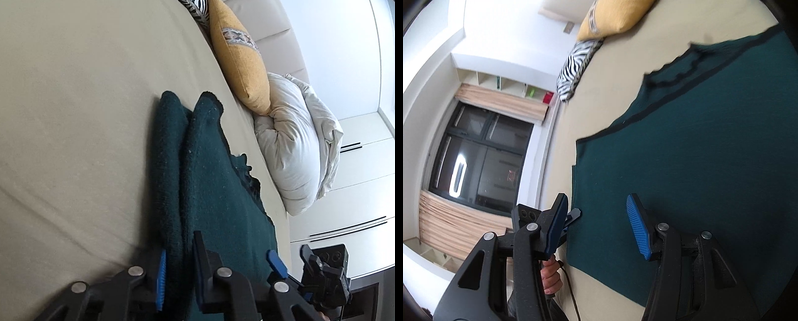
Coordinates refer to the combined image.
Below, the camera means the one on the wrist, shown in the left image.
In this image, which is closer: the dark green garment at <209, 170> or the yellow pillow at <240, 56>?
Pretty sure it's the dark green garment.
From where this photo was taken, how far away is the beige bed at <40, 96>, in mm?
Looks like 67 mm.
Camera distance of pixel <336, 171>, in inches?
Approximately 29.5 in.
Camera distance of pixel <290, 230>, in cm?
Pixel <290, 230> sits about 174.7 cm away.
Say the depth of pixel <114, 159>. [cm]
I'd estimate 10.2 cm.
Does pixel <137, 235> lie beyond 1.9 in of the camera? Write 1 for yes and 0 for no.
1
